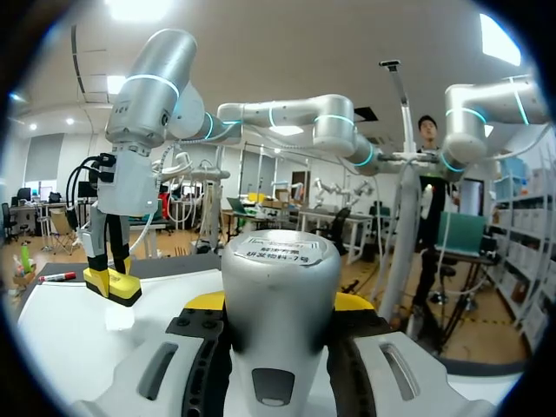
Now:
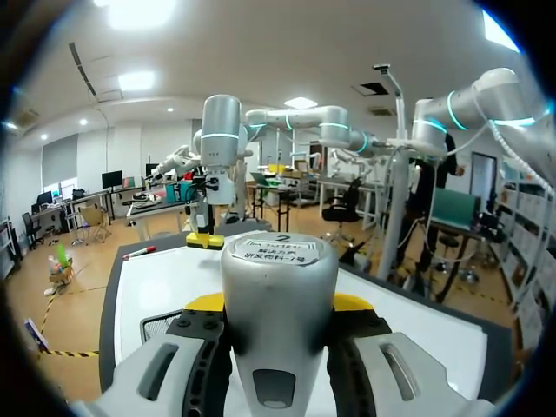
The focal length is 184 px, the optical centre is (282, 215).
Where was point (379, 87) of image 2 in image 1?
[369, 112]
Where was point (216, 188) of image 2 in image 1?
[109, 176]
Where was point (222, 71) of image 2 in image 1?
[209, 86]
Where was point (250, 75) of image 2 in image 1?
[237, 93]
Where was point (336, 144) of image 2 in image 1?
[338, 146]
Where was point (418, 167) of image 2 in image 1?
[429, 186]
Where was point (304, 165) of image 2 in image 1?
[285, 195]
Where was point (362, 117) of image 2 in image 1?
hidden
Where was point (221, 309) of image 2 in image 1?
on the gripper
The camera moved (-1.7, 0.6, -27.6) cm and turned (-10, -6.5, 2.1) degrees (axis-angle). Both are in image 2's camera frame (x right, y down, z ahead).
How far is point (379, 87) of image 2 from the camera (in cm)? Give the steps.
Same point in image 1: (369, 112)
Lens distortion: too large to triangulate
Estimated depth ≈ 235.2 cm
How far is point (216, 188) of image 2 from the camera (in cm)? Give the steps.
Same point in image 1: (109, 176)
Lens distortion: too large to triangulate
Estimated depth ≈ 41.2 cm
